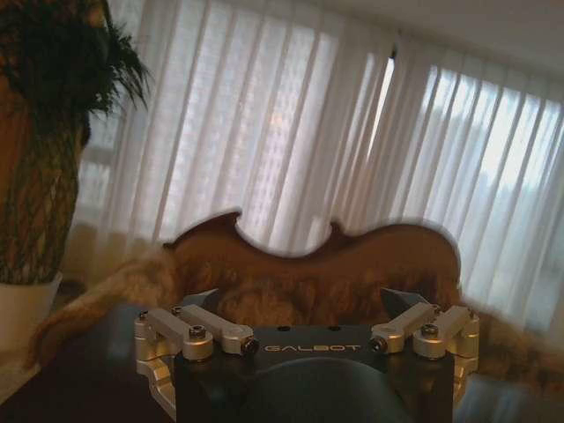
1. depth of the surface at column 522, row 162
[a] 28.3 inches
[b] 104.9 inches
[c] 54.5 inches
[b] 104.9 inches
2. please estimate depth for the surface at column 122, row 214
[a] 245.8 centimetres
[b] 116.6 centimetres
[a] 245.8 centimetres
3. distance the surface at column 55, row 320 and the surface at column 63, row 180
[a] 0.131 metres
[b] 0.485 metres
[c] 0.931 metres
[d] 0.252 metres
[c] 0.931 metres
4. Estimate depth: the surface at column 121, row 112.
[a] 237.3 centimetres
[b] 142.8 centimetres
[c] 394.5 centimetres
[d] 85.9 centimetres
[a] 237.3 centimetres
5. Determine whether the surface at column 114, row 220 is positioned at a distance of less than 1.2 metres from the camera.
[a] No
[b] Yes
[a] No
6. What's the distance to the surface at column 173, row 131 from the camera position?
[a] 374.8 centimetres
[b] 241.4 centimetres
[b] 241.4 centimetres
